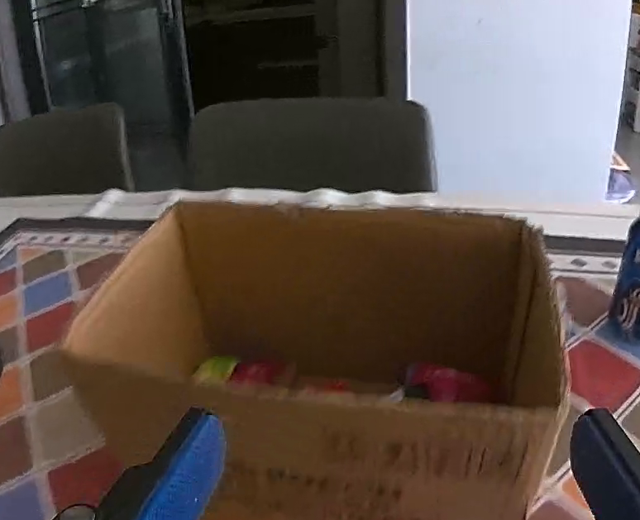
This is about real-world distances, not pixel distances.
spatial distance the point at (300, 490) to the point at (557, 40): 128.4 cm
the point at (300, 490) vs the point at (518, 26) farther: The point at (518, 26)
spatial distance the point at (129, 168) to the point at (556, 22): 106.3 cm
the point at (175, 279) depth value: 33.5 cm
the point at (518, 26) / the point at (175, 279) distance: 116.9 cm
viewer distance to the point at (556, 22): 110.1 cm
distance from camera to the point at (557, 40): 112.6 cm
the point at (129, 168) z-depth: 87.9 cm
